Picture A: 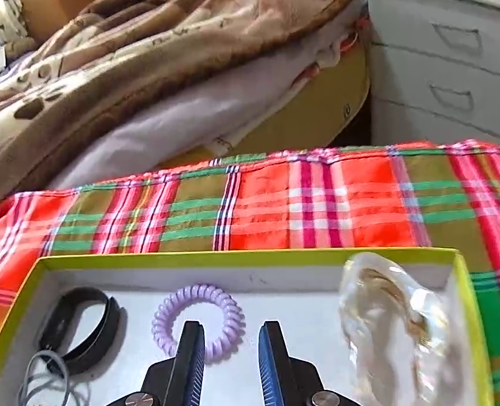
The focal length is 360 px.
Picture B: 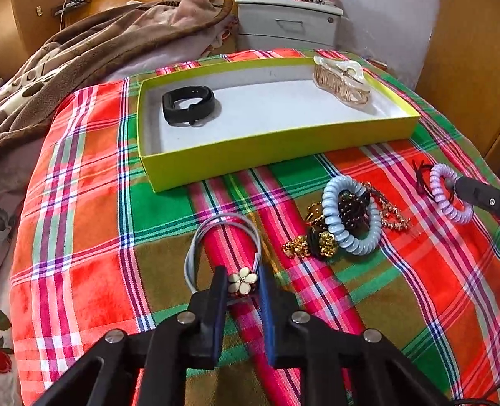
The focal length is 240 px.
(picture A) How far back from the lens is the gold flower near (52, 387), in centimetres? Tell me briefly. Somewhere near 17.9 cm.
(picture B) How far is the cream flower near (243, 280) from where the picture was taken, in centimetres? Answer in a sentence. It's 12.0 cm away.
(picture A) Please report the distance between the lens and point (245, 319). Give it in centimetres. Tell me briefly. Close to 19.7 cm.
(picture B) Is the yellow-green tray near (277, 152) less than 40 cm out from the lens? Yes.
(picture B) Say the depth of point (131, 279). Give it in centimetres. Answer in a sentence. That's 12.1 cm.
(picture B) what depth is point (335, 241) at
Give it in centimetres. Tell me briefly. Maybe 13.0 cm.
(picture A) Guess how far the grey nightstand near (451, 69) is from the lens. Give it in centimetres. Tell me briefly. About 62.8 cm.
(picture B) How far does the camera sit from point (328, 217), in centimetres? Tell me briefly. About 13.0 cm.
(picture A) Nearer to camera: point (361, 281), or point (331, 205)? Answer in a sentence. Point (361, 281) is closer.
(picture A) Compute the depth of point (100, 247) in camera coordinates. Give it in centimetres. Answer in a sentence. It's roughly 26.6 cm from the lens.
